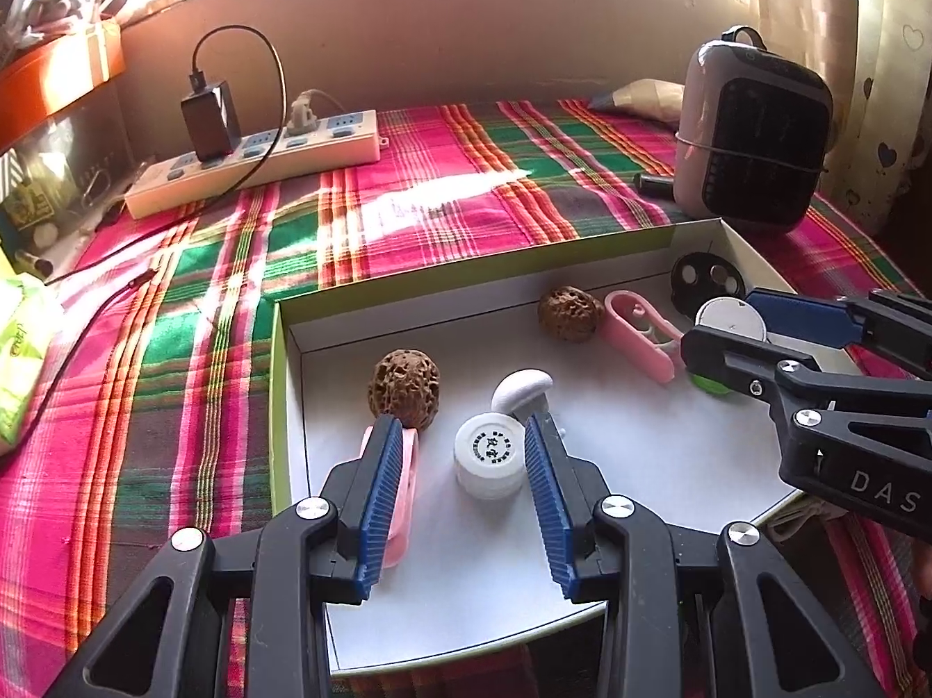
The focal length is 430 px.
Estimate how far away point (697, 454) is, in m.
0.15
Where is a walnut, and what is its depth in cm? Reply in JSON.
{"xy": [405, 379], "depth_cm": 15.0}
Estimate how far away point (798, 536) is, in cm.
11.9
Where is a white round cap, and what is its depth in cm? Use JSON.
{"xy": [490, 467], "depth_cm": 13.5}
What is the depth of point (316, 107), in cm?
39.8
